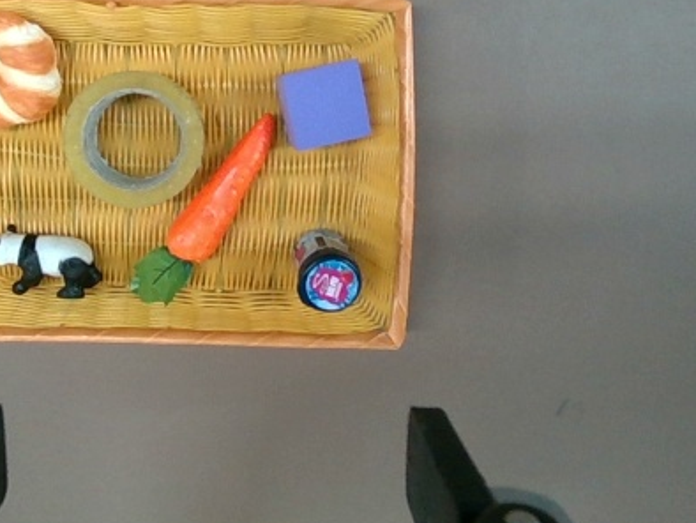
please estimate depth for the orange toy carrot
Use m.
About 0.572 m from the camera.
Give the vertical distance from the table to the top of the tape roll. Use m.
It reaches 0.053 m.
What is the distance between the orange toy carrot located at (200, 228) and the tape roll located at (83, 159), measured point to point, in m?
It comes to 0.110 m.
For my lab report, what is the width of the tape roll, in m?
Around 0.108 m across.
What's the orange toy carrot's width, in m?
About 0.039 m, judging by the image.
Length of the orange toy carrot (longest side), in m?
Looks like 0.174 m.
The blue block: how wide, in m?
I'd put it at 0.064 m.
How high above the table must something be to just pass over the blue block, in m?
It reaches 0.068 m.
